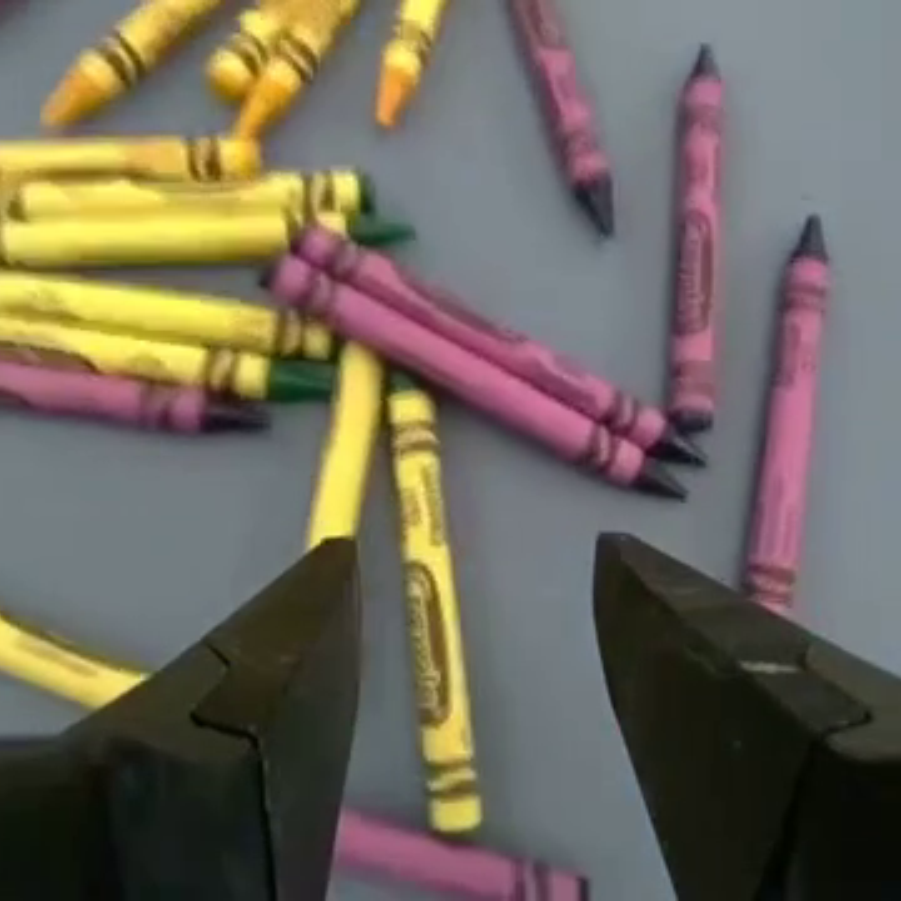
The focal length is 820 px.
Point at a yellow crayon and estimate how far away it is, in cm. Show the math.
Pixel: (426, 604)
Edge pixels: (407, 387), (457, 835)
Span in the image = √((457 - 407)² + (835 - 387)²) = 451 px
Physical span ≈ 8.0 cm
Distance from the camera = focal length × physical span / span in the image = 820 × 8.0 / 451 = 14.5 cm
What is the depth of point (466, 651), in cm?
15.2
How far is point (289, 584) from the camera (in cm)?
9.0
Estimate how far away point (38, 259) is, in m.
0.157
